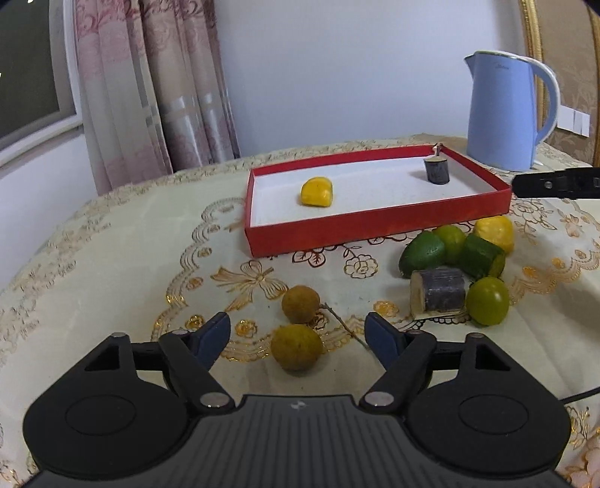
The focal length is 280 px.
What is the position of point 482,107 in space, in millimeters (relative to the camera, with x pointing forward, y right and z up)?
(393, 348, 268)

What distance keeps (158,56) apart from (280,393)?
948 mm

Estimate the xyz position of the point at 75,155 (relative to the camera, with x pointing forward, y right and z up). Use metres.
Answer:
(0.674, -0.741, 0.313)

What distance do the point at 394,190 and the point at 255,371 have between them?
29.2 centimetres

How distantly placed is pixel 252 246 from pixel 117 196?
452 millimetres

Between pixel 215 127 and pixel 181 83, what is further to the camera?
pixel 215 127

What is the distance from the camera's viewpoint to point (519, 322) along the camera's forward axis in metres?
0.158

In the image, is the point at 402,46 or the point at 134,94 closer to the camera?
the point at 134,94

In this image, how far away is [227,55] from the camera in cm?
103.9

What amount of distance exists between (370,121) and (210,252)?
1.039 metres

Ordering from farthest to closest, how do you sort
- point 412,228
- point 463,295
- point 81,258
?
point 81,258
point 412,228
point 463,295

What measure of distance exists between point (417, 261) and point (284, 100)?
3.736 feet

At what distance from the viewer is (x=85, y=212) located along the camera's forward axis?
488mm

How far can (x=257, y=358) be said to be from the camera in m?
0.177

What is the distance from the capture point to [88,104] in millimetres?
597

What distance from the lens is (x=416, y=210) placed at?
25.6cm

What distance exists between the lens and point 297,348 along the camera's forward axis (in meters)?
0.156

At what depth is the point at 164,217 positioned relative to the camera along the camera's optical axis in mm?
388

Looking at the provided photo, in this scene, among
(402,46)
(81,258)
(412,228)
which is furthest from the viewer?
(402,46)

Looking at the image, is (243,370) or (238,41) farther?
(238,41)

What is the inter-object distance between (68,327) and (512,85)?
0.740m

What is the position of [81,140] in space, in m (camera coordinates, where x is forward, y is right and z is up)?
(0.685, -0.733, 0.369)

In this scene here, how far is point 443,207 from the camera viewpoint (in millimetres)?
257
